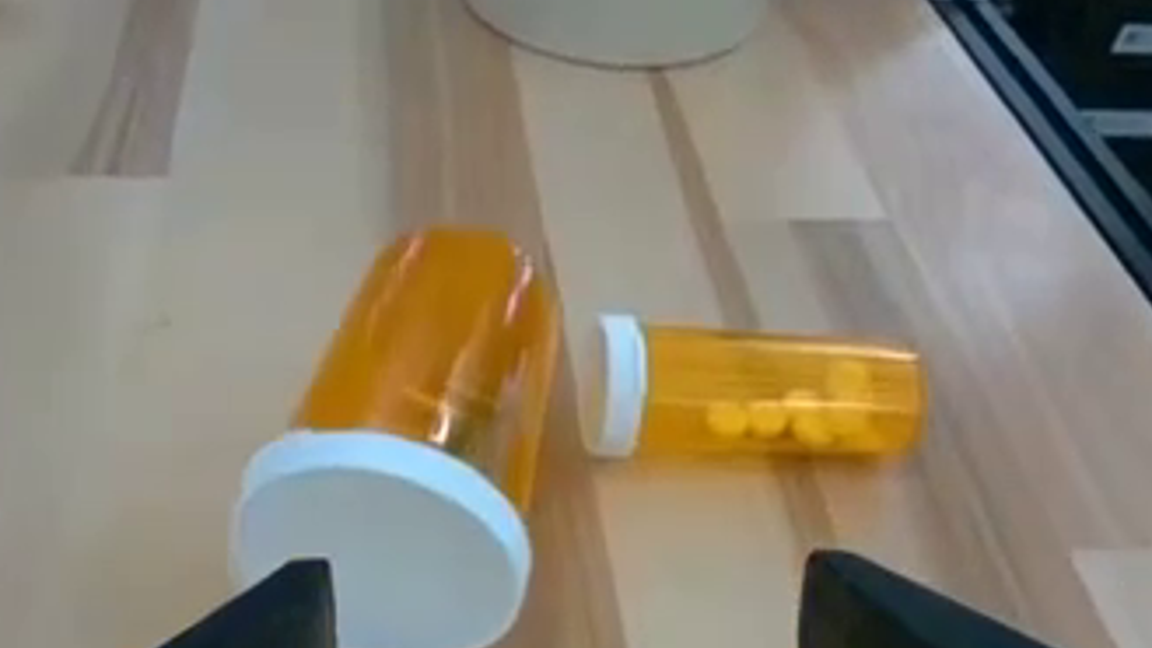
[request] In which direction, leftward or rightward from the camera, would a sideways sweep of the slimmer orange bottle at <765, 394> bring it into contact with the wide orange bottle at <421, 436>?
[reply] leftward
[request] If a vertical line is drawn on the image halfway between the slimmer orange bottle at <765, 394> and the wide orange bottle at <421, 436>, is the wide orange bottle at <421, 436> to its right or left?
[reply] left
